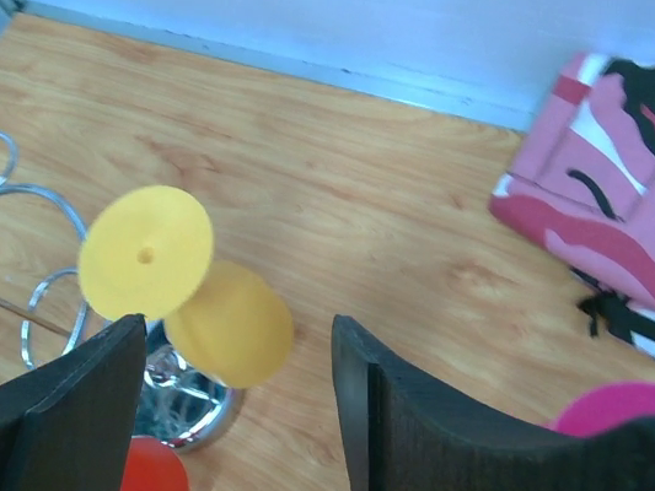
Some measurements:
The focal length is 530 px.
Along the direction of approach, how far does the pink camouflage pouch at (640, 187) lie ahead of the tips?
Answer:
about 204 millimeters
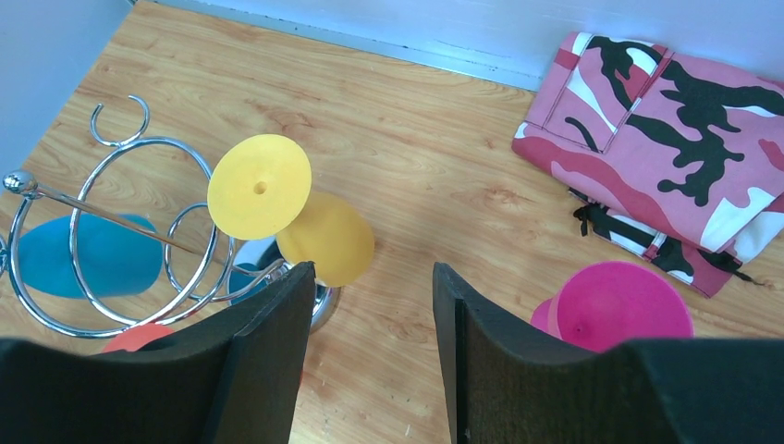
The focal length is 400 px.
Along the direction of approach, how far does the pink camouflage cloth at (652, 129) lie ahead of the tips?
Answer:
about 239 millimeters
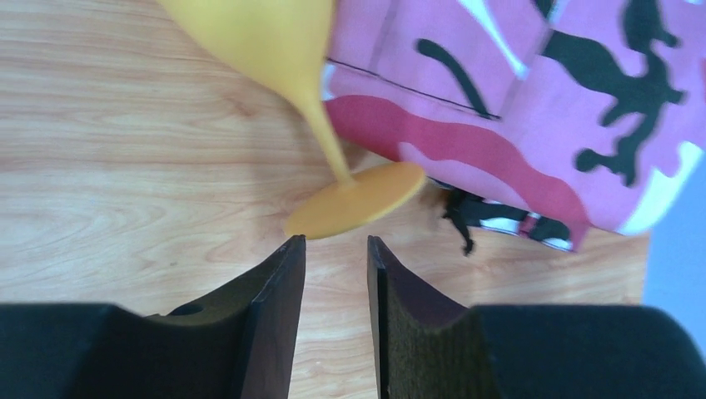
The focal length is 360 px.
Along the direction of approach, how far does the pink camouflage pouch lie ahead of the tips?
Answer:
about 75 millimeters
